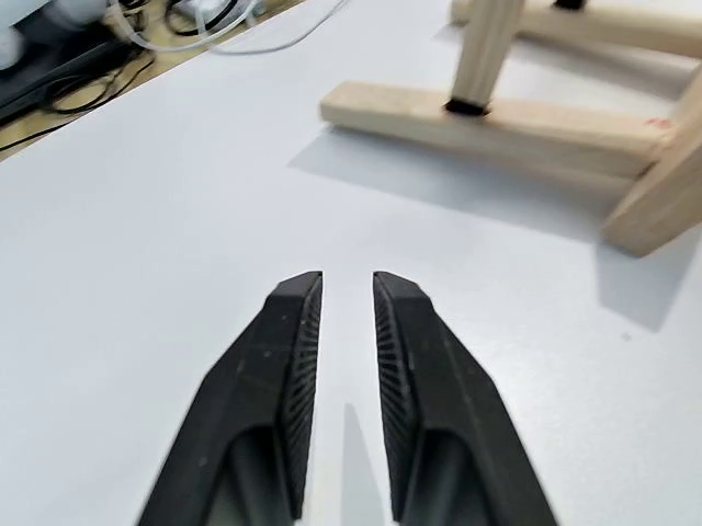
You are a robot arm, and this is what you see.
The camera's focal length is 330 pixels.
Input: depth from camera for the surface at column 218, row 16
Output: About 43.2 centimeters.
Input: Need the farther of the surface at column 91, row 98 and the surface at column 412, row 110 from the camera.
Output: The surface at column 91, row 98.
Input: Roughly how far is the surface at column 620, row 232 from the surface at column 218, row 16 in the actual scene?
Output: About 50.9 centimeters.
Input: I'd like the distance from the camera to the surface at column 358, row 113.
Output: About 24.7 centimeters.
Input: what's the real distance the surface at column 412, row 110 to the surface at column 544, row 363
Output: About 17.7 centimeters.
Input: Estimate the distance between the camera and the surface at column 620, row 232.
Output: About 18.1 centimeters.
